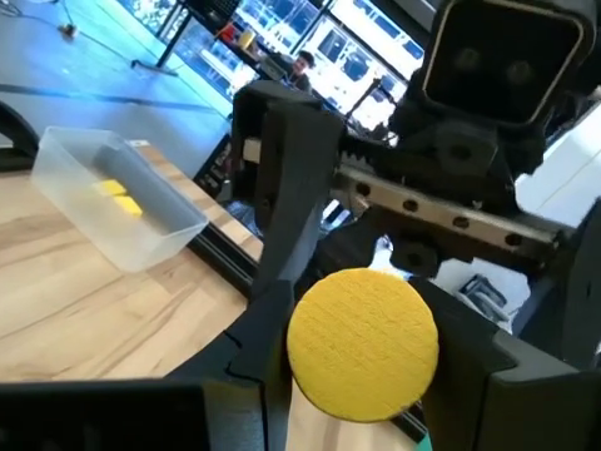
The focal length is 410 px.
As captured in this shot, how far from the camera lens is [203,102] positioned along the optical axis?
4415mm

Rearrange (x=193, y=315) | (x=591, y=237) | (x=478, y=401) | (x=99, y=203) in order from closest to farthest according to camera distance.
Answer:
(x=478, y=401) < (x=591, y=237) < (x=99, y=203) < (x=193, y=315)

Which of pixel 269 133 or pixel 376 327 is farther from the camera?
pixel 269 133

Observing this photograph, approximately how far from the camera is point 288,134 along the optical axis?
0.470 feet

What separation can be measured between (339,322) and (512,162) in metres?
0.113

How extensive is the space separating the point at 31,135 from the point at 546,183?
4646 millimetres

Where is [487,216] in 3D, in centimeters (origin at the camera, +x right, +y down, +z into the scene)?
(7.2, -0.4, 15.4)

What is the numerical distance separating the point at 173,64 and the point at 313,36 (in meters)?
1.542

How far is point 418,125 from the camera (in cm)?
16.0

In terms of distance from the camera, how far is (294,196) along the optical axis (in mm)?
131

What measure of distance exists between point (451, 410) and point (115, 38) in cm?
471.9

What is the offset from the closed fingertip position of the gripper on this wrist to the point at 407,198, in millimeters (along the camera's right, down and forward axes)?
(30, -31, 50)

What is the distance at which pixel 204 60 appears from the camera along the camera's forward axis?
169.81 inches

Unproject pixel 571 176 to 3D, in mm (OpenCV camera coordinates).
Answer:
(2765, -505, 4061)

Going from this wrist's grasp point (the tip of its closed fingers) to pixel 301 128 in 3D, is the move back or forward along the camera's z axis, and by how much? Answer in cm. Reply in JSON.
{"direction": "forward", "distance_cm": 3.4}

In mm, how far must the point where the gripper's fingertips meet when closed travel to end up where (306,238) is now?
24

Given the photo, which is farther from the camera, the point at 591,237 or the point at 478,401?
the point at 591,237

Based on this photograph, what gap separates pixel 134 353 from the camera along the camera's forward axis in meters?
0.384

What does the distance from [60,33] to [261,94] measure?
3924 mm

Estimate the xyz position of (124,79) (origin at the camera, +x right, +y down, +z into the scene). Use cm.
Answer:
(-146.1, -121.3, 339.2)

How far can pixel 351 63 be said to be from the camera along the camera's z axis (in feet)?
13.398

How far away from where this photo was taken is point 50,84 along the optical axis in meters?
2.515

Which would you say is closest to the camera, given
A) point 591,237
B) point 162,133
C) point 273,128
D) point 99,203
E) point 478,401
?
point 478,401

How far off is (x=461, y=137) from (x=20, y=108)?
2544mm

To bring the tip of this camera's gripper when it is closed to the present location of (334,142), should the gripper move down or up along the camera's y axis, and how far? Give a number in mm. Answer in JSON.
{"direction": "up", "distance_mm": 49}

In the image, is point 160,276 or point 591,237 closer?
point 591,237

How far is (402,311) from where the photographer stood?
7.9 cm
